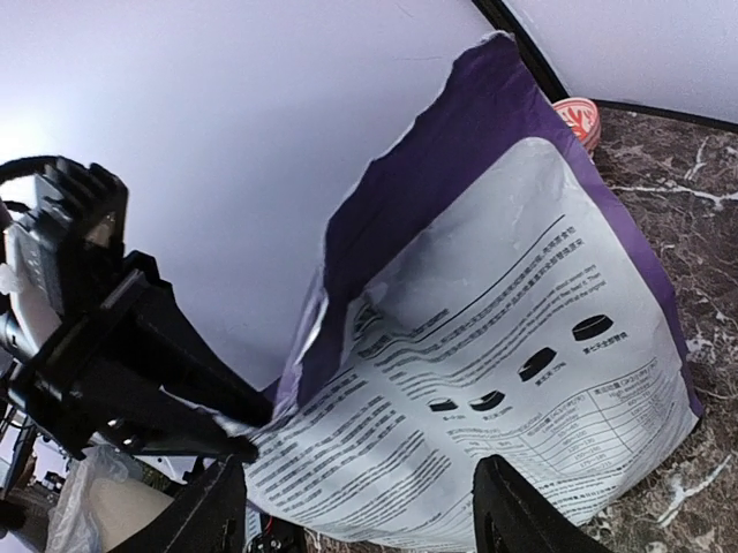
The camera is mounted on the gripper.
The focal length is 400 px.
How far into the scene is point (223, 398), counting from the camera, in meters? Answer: Looks like 0.155 meters.
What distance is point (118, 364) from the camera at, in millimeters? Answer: Approximately 137 millimeters.
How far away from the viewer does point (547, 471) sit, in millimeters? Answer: Looks like 171 millimeters.
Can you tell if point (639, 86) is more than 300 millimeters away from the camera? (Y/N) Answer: Y
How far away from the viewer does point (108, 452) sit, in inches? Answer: I'd say 24.5 inches.
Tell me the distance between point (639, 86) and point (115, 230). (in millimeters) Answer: I'd say 599 millimeters.
